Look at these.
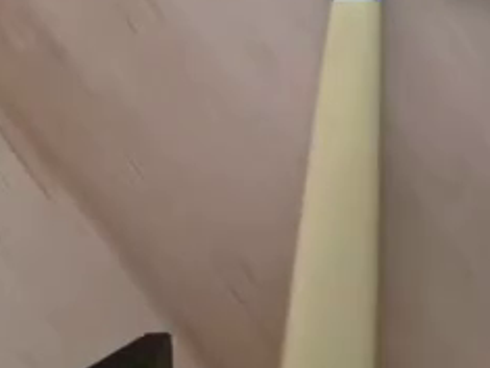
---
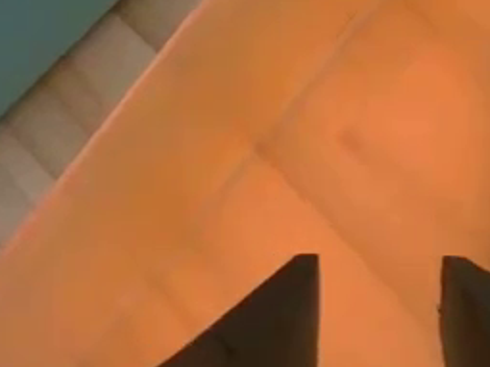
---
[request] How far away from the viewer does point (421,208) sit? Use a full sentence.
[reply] In camera coordinates, point (421,208) has a depth of 0.183 metres.
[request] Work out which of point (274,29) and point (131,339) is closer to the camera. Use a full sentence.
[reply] When point (274,29) and point (131,339) are compared by distance to the camera, the closer is point (274,29).
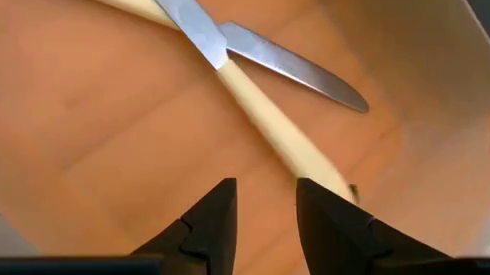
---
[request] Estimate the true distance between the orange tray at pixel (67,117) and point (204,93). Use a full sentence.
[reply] The vector from the orange tray at pixel (67,117) to point (204,93) has a length of 0.065 metres.
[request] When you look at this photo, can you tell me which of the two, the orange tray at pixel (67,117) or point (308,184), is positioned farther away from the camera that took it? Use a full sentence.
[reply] In this photo, of the orange tray at pixel (67,117) and point (308,184), the more distant one is the orange tray at pixel (67,117).
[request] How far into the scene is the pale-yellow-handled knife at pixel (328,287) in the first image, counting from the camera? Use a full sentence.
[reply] Measured from the camera, the pale-yellow-handled knife at pixel (328,287) in the first image is 0.141 metres away.
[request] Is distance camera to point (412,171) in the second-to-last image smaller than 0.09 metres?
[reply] Nope.
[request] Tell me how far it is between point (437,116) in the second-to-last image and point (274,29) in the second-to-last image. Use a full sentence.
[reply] From point (437,116) in the second-to-last image to point (274,29) in the second-to-last image it is 0.056 metres.
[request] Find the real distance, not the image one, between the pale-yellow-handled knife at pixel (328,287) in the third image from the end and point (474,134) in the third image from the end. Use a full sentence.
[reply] The 3D distance between the pale-yellow-handled knife at pixel (328,287) in the third image from the end and point (474,134) in the third image from the end comes to 0.044 metres.
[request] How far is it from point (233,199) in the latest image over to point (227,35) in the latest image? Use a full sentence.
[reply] The straight-line distance between point (233,199) in the latest image and point (227,35) in the latest image is 0.107 metres.
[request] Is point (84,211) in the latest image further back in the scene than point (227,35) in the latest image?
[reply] Nope.
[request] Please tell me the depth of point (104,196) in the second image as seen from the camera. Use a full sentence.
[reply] Point (104,196) in the second image is at a depth of 0.170 metres.
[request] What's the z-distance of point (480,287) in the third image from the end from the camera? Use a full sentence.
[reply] The range from the camera to point (480,287) in the third image from the end is 0.136 metres.
